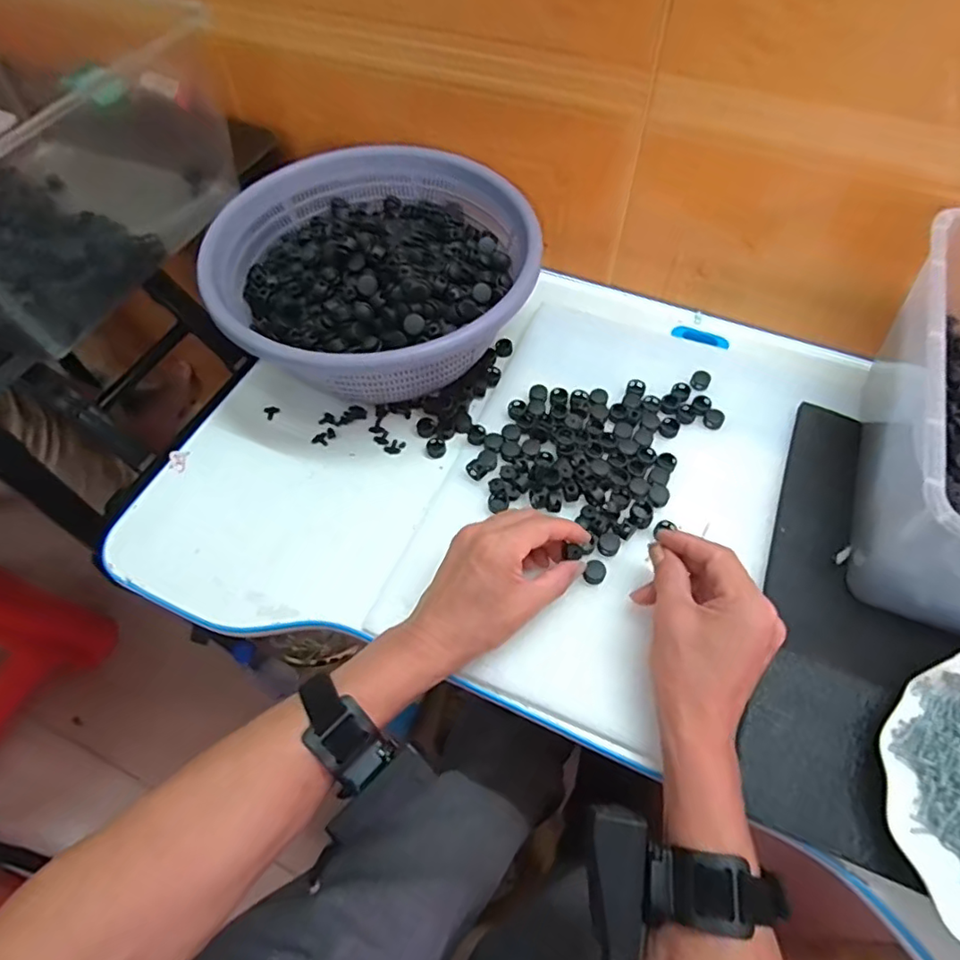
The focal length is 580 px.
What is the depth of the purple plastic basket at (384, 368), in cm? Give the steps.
Edge pixels: (196, 269), (541, 269)
Physical size ≈ 32.3 cm
Size in pixels = 541 − 196 = 345 px
Depth = focal length × physical size / size in pixels = 580 × 32.3 / 345 = 54.3 cm
